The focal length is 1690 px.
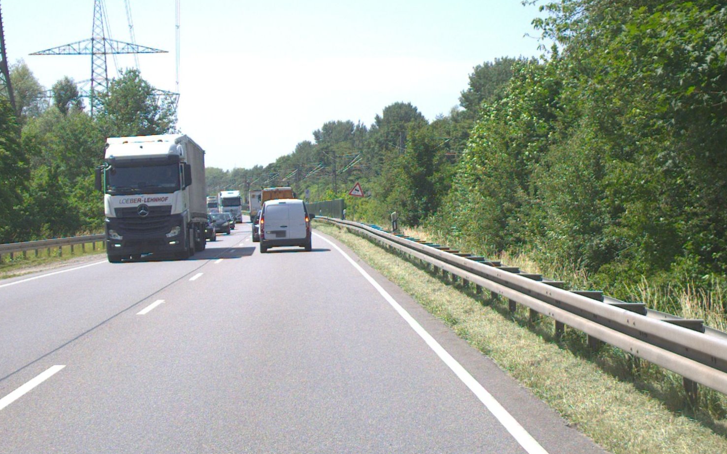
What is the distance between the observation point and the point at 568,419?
1218 centimetres

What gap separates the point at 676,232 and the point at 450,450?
616 inches

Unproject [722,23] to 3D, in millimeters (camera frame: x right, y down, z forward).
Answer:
(4025, -2274, 19083)

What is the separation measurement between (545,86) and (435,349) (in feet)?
79.2

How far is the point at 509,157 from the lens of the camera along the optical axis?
41.1 meters

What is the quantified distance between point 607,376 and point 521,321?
6401 mm

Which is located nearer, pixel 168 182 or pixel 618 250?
pixel 618 250

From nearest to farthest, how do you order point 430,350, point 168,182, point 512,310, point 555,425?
point 555,425 → point 430,350 → point 512,310 → point 168,182

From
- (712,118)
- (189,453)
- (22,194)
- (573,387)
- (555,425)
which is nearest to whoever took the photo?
(189,453)

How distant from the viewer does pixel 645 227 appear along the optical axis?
1056 inches

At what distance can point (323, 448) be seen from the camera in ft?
34.7

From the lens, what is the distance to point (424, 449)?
35.0 feet

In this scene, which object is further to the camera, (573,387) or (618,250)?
(618,250)

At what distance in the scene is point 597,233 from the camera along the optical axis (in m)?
30.9

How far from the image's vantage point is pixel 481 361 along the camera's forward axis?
1648 centimetres

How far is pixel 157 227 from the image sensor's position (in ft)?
174

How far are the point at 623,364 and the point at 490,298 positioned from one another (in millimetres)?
10596

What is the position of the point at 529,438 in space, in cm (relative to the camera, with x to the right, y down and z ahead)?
(110, 139, 1118)

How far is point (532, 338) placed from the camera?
60.5ft

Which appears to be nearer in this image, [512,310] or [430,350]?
[430,350]

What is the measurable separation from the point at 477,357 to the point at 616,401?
459cm

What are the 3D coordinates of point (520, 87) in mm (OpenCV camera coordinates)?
(4038, -3563, 43615)

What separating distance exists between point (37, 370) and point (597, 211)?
17.6 meters
